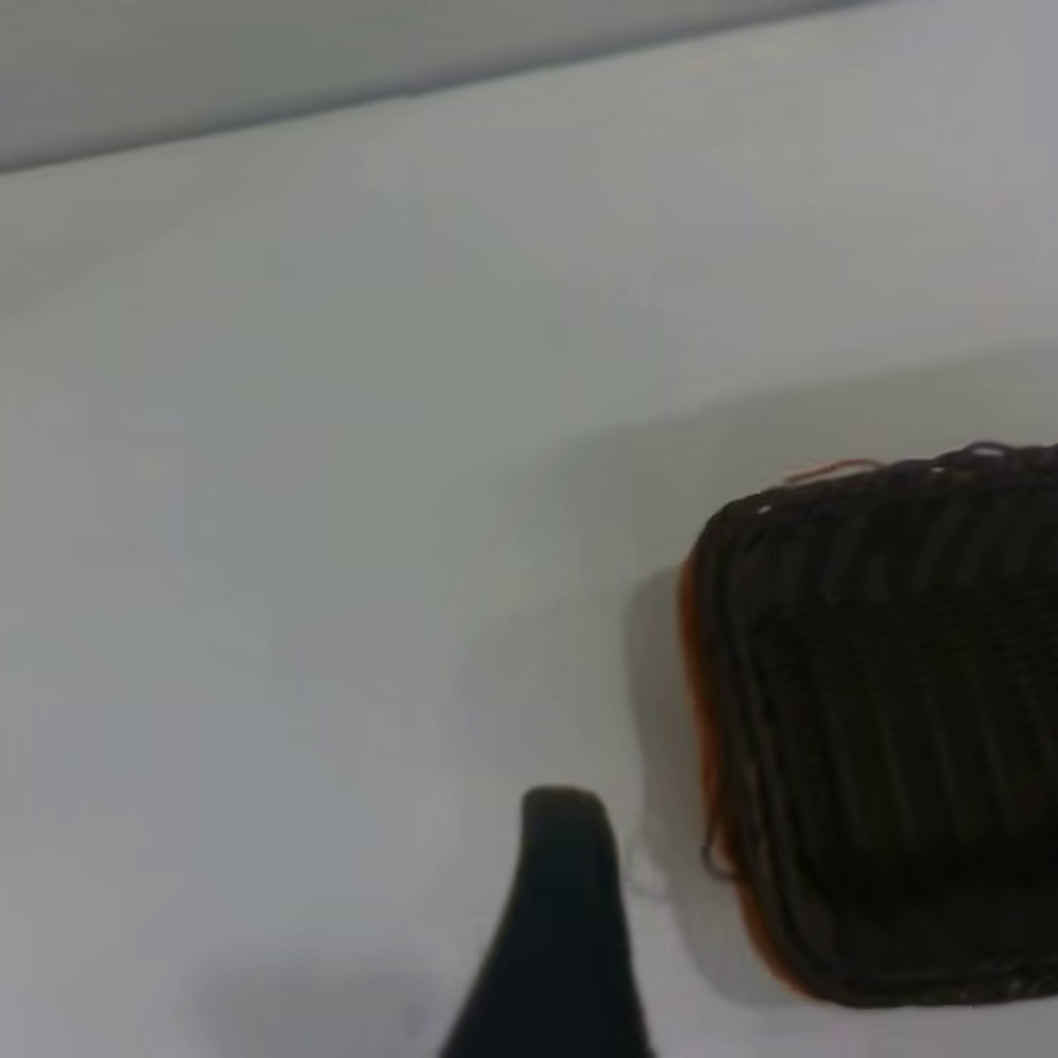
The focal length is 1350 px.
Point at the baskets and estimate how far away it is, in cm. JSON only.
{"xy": [935, 706], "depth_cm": 58.1}
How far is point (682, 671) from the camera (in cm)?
62.9
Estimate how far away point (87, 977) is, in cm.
59.5
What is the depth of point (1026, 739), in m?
0.576
